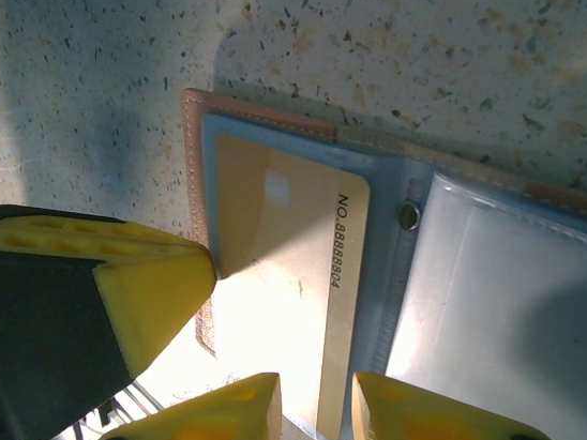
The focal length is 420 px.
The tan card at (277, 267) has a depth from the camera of 0.118 m.
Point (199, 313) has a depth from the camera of 0.173 m.
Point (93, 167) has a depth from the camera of 0.207 m.
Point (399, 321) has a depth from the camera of 0.102 m.
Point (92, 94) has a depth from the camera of 0.185 m.
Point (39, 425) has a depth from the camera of 0.111 m.
